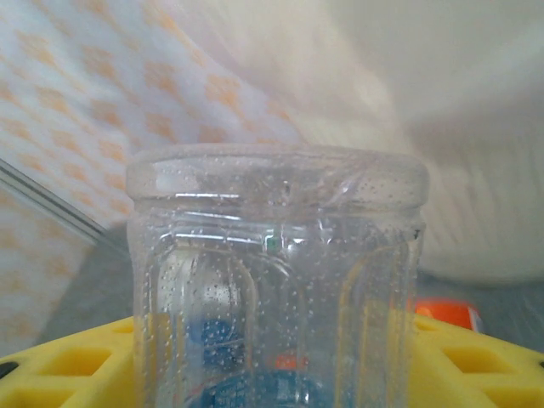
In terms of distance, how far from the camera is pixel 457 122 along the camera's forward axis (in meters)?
0.148

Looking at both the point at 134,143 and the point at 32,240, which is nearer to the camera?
the point at 134,143

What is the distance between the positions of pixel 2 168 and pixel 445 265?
0.863m

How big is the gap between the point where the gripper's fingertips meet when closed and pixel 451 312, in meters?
0.188

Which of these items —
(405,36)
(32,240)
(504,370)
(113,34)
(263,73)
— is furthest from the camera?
(32,240)

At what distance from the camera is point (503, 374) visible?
60 mm

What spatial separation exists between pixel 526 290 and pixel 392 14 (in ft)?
0.841

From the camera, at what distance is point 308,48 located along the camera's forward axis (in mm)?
143

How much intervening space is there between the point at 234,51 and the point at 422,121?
0.097 m

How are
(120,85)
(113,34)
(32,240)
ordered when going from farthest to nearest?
(32,240) > (120,85) > (113,34)

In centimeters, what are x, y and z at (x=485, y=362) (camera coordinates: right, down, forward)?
(4.5, 3.4, 7.0)

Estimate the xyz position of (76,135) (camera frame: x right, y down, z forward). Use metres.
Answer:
(-0.373, -0.123, 0.616)

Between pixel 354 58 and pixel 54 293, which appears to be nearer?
pixel 354 58

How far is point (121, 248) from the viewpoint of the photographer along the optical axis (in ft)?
2.340

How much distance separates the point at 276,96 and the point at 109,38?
38.7 cm

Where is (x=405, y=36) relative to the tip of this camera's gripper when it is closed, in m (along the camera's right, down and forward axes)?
(0.049, -0.097, 0.031)

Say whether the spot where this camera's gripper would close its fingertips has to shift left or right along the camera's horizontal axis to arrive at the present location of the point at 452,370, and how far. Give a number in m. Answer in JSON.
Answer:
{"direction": "right", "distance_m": 0.033}

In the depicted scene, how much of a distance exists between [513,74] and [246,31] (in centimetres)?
11.0

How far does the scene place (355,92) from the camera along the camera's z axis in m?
0.153

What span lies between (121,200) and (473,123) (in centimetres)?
74.8

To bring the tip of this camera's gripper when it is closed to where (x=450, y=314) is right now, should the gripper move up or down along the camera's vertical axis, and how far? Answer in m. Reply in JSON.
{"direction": "down", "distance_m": 0.043}

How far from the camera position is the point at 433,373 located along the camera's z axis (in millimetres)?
65

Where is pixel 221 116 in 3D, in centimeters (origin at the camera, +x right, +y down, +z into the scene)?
(-8.5, -13.3, 52.0)

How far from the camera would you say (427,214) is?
0.223 m

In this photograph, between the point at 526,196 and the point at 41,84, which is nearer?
the point at 526,196

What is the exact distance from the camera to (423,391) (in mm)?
69

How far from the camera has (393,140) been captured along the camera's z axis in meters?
0.172
